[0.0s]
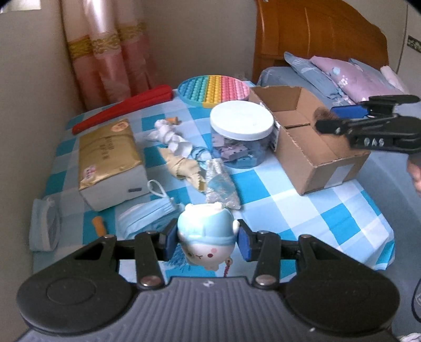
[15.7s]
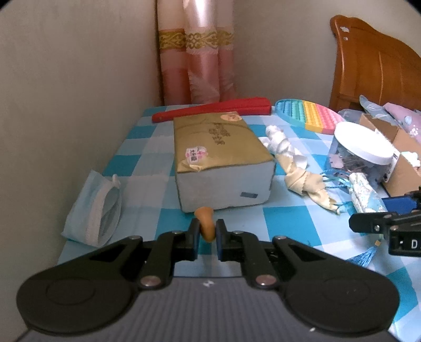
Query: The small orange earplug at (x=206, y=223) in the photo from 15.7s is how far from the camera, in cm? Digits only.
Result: 14.2
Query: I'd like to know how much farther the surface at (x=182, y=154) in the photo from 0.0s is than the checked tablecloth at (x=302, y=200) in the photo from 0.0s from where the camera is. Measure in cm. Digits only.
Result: 6.3
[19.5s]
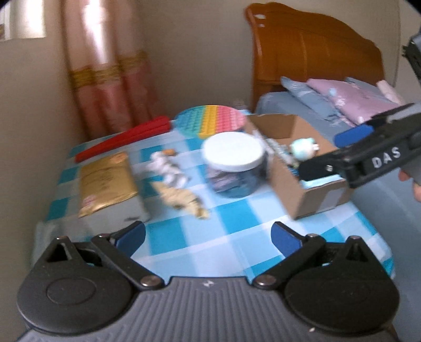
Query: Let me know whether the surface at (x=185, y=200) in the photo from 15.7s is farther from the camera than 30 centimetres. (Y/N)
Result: N
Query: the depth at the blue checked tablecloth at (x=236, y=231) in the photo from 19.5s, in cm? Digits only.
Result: 26.3
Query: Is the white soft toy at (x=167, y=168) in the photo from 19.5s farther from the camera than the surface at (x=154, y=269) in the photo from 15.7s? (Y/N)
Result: Y
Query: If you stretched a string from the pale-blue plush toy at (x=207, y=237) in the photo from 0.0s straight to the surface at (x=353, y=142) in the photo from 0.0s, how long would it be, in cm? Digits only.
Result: 15.9
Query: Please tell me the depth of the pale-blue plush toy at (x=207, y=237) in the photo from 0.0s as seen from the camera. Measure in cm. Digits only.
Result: 11.7
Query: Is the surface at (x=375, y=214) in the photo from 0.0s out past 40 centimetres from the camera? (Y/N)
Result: N
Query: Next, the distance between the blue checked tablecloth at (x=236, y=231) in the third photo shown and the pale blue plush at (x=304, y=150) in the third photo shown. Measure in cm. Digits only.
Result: 20.8
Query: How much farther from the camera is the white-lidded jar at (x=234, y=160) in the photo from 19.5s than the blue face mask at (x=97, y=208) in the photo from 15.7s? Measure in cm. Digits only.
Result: 11.0
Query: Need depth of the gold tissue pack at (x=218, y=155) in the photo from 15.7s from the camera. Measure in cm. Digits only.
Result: 17.7
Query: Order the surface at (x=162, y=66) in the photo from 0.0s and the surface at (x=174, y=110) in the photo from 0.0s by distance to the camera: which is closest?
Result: surface at (x=174, y=110) in the photo from 0.0s
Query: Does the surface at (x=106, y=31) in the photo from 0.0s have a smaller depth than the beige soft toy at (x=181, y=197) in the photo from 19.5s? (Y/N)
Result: N
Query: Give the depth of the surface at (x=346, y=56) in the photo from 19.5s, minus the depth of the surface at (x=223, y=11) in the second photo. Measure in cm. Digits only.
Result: 62.3
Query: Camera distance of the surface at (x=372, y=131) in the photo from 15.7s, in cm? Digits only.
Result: 21.9
